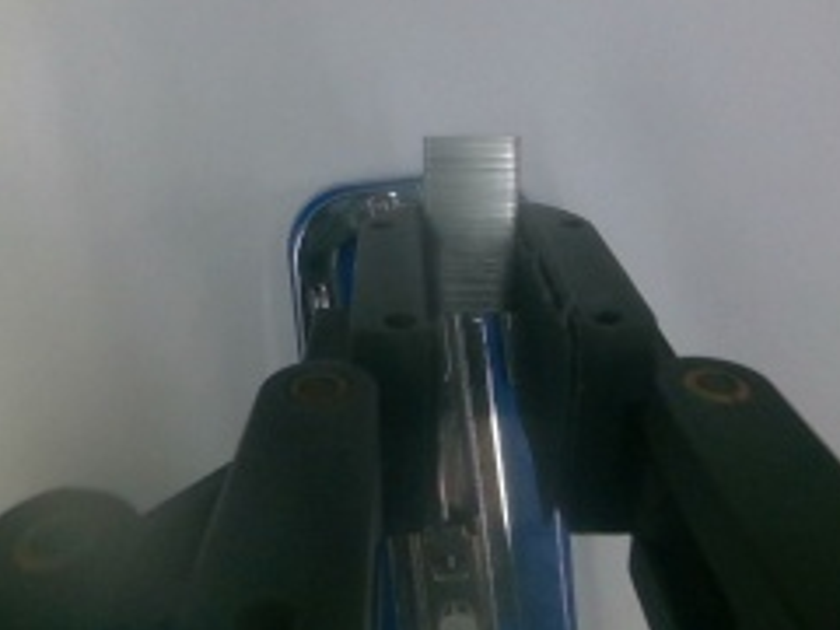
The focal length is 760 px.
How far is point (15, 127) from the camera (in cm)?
18.8
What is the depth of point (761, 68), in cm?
18.3
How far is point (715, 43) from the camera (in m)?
0.18
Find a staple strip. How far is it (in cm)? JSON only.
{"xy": [474, 218], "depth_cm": 10.0}
